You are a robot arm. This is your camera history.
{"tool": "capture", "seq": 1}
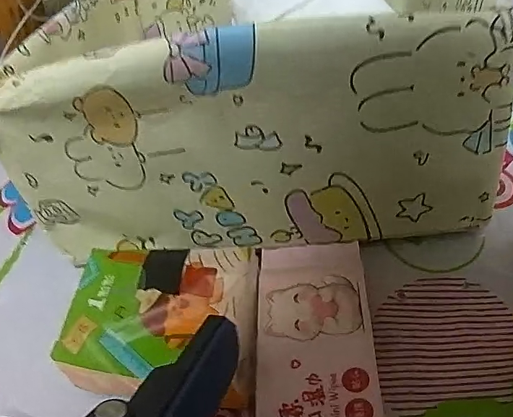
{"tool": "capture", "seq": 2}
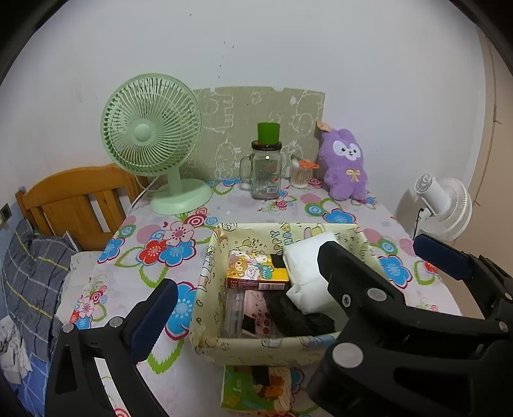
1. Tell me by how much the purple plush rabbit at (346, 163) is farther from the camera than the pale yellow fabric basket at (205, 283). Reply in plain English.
The purple plush rabbit at (346, 163) is farther by 295mm.
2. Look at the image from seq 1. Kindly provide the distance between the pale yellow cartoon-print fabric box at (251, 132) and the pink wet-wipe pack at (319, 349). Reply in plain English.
That's roughly 73mm.
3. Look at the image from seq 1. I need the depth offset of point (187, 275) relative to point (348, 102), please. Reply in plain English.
by 27mm
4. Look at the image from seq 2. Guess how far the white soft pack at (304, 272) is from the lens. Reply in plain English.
216mm or so.
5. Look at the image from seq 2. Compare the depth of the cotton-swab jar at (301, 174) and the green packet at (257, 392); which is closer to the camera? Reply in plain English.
The green packet is nearer the lens.
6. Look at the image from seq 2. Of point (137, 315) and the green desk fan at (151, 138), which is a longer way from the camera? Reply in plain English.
The green desk fan at (151, 138) is the more distant one.
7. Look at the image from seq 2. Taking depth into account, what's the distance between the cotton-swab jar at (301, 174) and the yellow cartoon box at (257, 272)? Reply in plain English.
Estimated: 375mm.
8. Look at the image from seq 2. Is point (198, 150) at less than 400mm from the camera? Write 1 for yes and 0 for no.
0
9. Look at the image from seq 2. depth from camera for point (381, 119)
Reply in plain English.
About 505mm from the camera.
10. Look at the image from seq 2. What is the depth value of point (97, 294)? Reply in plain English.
243mm.
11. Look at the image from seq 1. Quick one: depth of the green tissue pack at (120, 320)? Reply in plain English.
The depth is 147mm.
